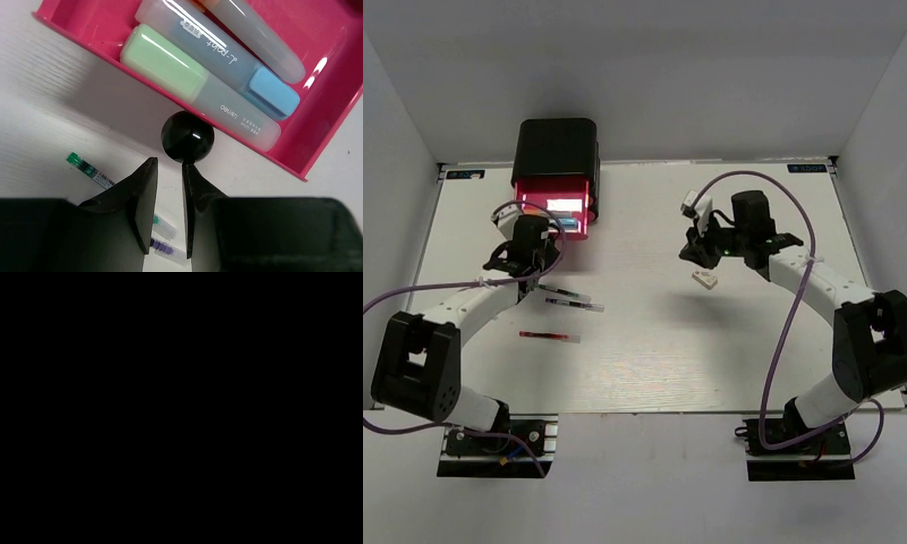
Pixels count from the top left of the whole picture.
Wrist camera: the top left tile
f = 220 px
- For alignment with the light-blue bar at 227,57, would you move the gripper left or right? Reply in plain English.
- I'd say right.
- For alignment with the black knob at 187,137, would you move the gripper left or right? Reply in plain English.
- I'd say right.
